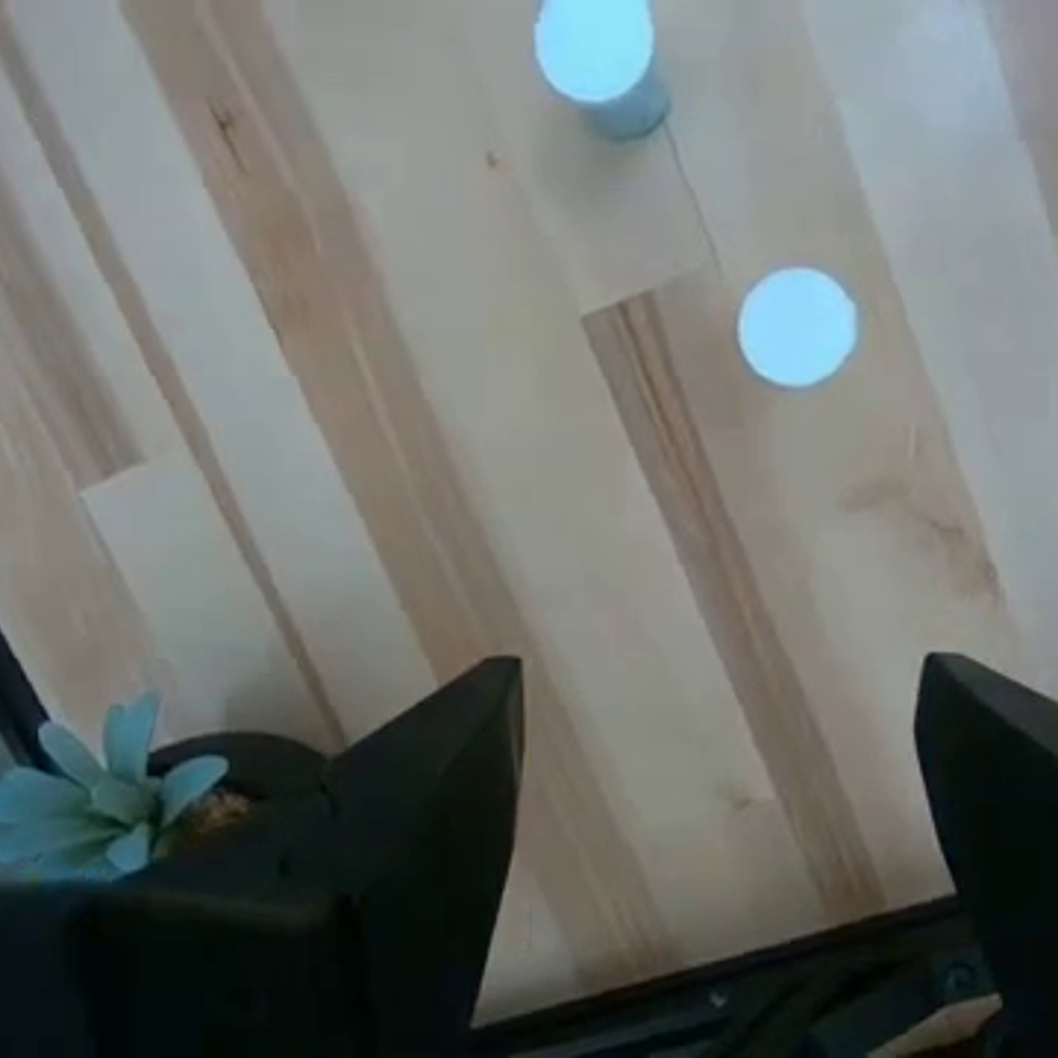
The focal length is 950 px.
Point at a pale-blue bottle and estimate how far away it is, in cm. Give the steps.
Location: (792, 327)
Edge pixels: (736, 327), (856, 327)
Size in pixels = 856 − 736 = 120 px
Physical size ≈ 2.7 cm
Distance from the camera = focal length × physical size / size in pixels = 950 × 2.7 / 120 = 21.4 cm
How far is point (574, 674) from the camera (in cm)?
30.7
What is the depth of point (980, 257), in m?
0.264
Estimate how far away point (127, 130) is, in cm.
28.2
